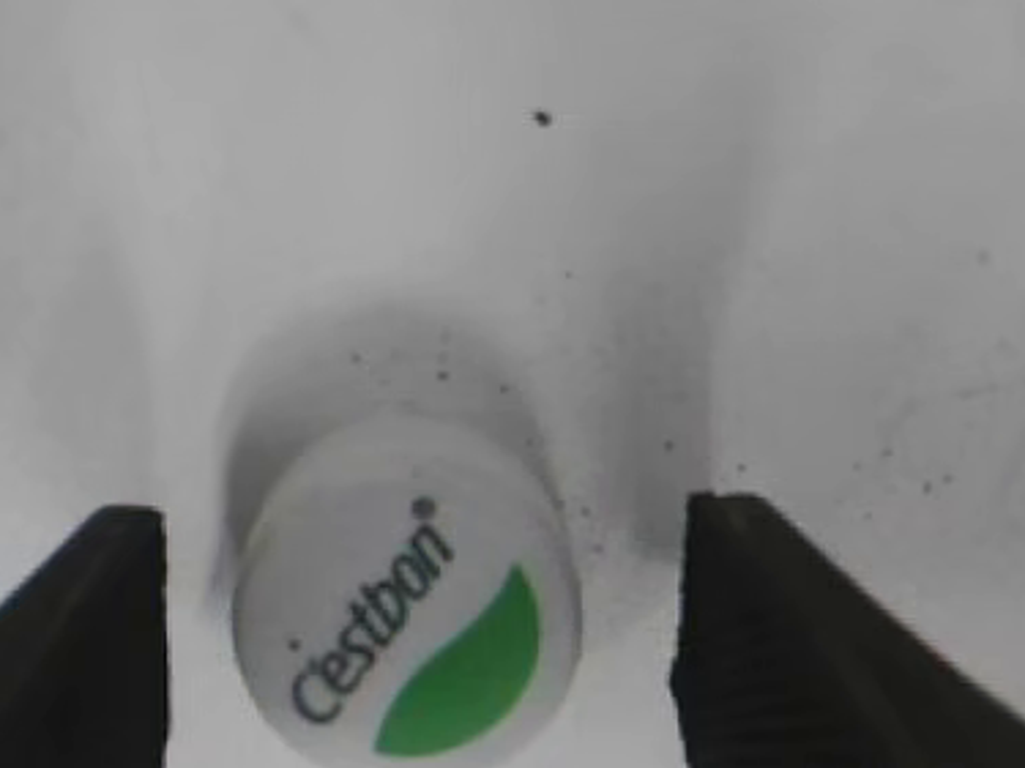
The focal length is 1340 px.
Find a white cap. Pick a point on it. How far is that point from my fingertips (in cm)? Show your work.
Where the fingertips would meet: at (427, 600), depth ≈ 12.1 cm
White cap: at (411, 629), depth ≈ 11.2 cm
Ahead = object depth - fingertip depth = 11.2 - 12.1 = -0.9 cm
Right of the fingertips ≈ -0.1 cm
Down from the fingertips ≈ 0.1 cm
Straight-line distance = √(ahead² + right² + down²) = √((-0.9)² + (-0.1)² + 0.1²) = 0.9 cm
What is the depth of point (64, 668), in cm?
9.1
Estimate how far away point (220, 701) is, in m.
0.13
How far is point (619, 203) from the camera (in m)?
0.11
